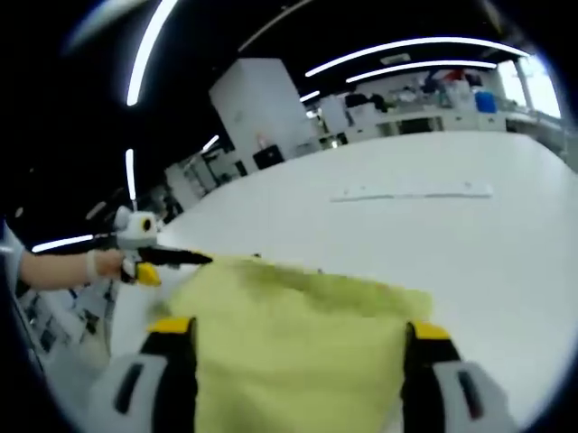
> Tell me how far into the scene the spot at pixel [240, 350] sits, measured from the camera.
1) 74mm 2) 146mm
2
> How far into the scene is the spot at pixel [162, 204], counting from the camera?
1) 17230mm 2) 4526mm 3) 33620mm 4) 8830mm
2
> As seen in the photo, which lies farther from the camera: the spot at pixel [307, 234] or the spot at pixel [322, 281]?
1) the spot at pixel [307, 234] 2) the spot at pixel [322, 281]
1
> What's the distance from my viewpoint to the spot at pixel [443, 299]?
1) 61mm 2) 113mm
2
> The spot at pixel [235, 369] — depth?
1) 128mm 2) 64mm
1
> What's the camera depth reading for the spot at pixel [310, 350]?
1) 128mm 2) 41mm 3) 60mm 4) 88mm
1
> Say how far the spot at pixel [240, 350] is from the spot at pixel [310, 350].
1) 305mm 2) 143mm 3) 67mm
3
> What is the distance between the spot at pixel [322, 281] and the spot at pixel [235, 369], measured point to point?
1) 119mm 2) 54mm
1
